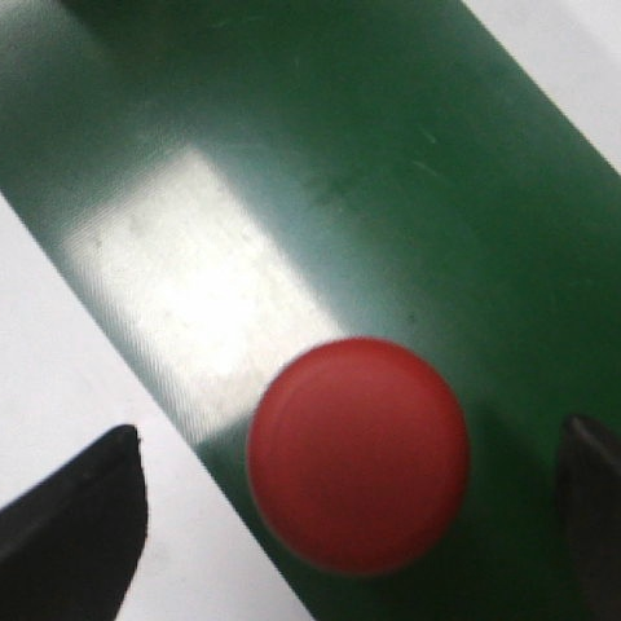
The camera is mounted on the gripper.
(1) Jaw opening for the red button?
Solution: 0.038 m.
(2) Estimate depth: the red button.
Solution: 0.106 m.
